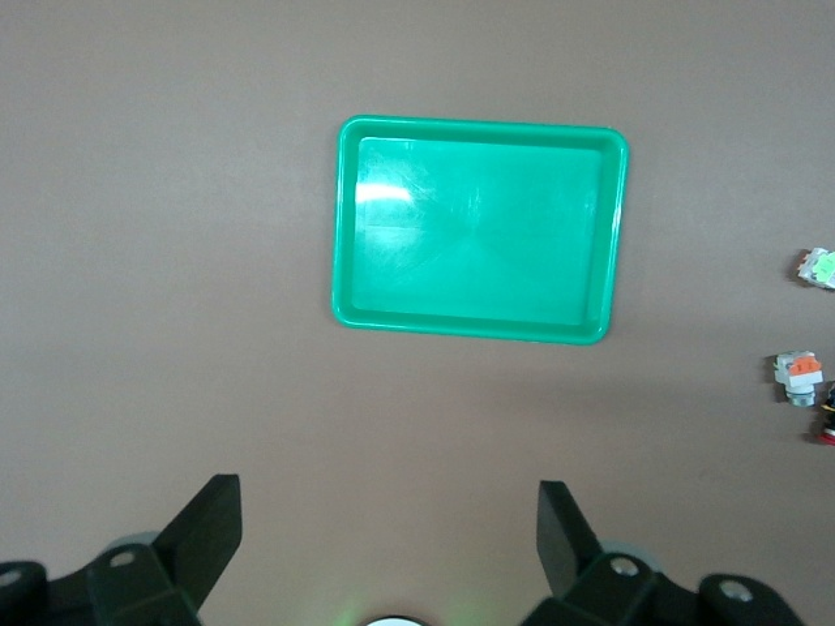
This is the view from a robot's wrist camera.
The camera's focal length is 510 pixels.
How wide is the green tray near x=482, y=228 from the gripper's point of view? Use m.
0.336
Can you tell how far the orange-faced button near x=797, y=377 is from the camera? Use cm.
59.9
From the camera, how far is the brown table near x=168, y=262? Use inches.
25.6
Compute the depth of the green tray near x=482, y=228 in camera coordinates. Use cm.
62.0
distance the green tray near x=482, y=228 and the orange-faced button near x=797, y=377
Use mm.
417
